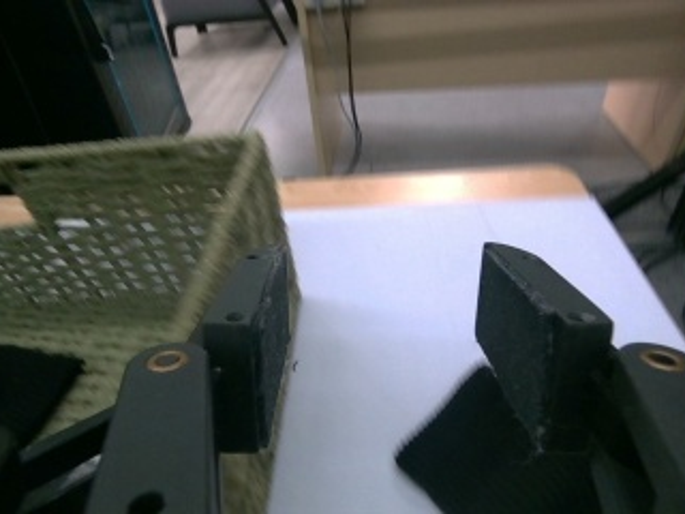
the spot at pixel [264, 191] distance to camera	9.0 in
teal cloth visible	false
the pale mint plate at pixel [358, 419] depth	pale mint plate not found
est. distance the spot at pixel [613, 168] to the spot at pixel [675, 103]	10.3 in
